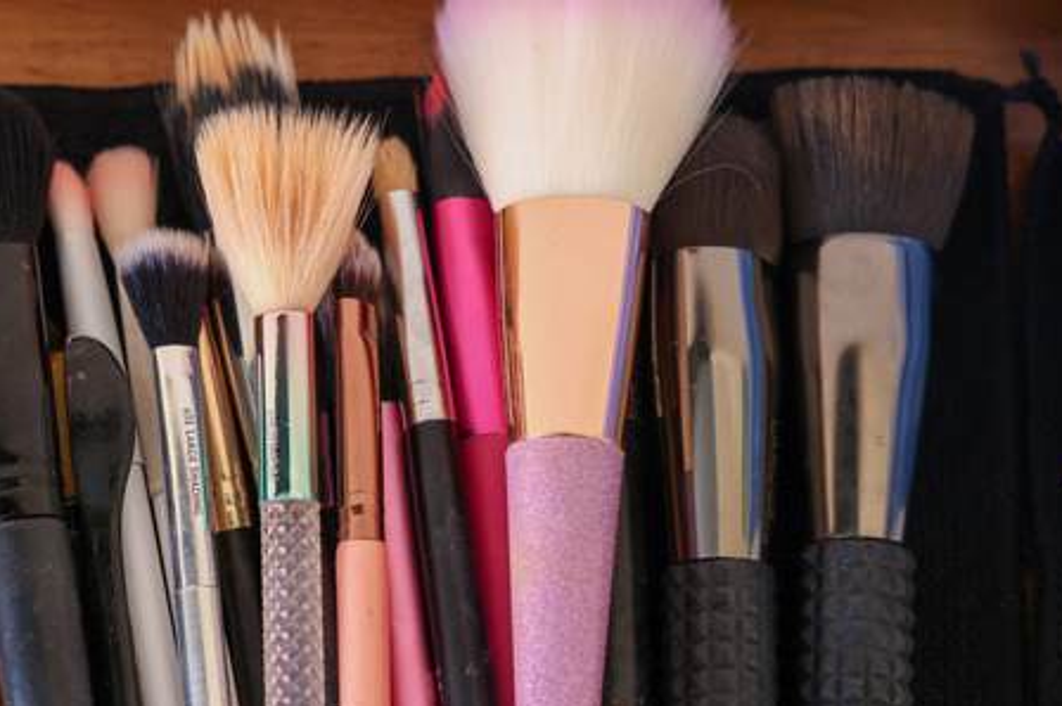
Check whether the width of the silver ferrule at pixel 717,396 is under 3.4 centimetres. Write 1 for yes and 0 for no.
1
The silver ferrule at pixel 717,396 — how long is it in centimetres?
The physical length of the silver ferrule at pixel 717,396 comes to roughly 5.1 centimetres.
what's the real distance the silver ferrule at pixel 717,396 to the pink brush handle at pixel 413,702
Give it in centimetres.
As the crow flies, the silver ferrule at pixel 717,396 to the pink brush handle at pixel 413,702 is 7.1 centimetres.
